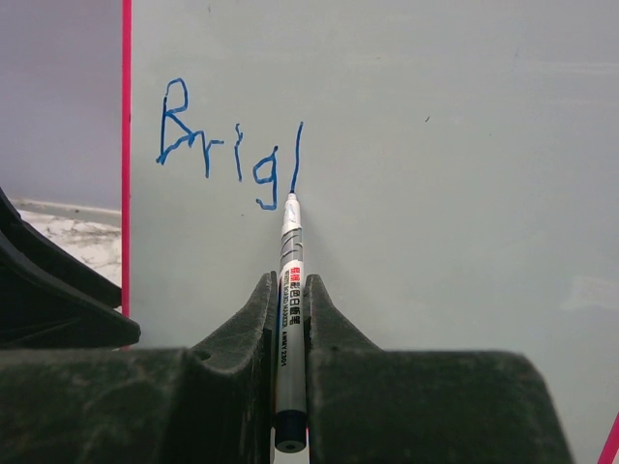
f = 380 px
Tell me the distance from the viewpoint to the spot at (374, 229). I need it in metres.
=> 0.199 m
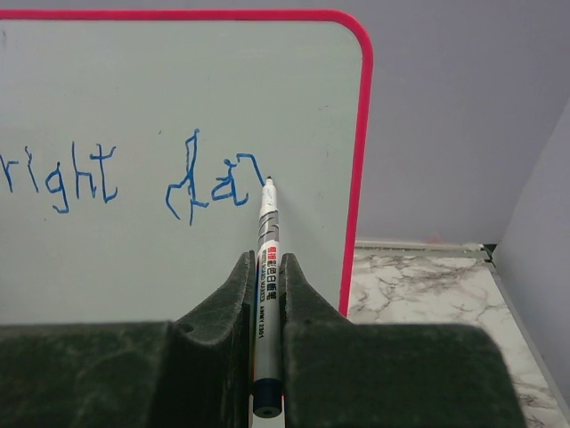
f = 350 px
Tell me the distance from the viewpoint to the spot at (503, 112). I need it in metres.
=> 0.481 m
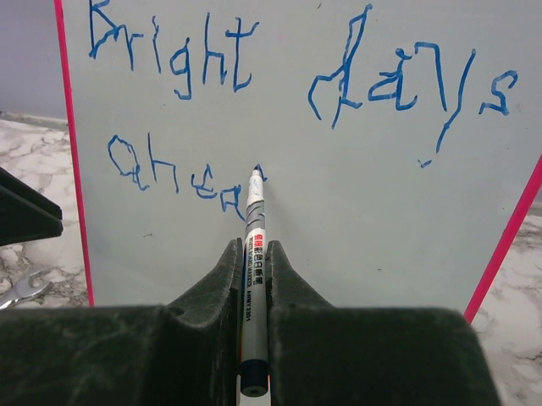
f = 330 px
Tell me the distance from the viewpoint to the spot at (268, 83). I need it in metres.
=> 0.186 m
